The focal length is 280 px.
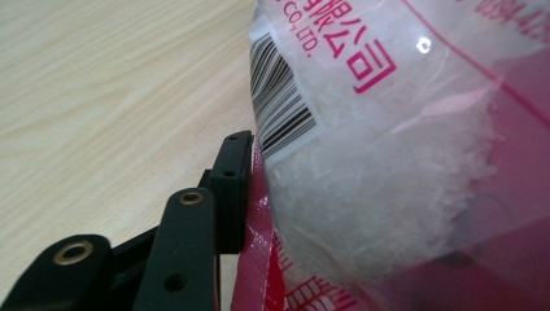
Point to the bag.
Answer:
[401, 156]

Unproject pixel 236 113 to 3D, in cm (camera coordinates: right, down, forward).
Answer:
(-2.2, -2.4, 16.0)

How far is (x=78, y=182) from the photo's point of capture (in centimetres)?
13.7

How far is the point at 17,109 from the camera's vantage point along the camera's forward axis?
0.537ft

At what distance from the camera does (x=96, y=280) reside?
0.05 m

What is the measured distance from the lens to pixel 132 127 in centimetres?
15.6

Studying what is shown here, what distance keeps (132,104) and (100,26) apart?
0.09 meters

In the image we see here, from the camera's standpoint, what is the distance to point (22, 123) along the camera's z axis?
15.7 cm

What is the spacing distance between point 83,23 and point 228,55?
12.1 cm

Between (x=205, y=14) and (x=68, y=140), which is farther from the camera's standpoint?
(x=205, y=14)

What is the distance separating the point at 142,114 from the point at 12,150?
0.07 m

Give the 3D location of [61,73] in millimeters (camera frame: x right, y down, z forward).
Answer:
(-138, -54, 181)

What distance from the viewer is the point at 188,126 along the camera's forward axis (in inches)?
6.12

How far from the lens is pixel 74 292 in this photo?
4.7 centimetres

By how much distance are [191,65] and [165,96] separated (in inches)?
1.19

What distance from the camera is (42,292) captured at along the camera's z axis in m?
0.05

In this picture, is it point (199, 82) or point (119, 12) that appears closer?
point (199, 82)
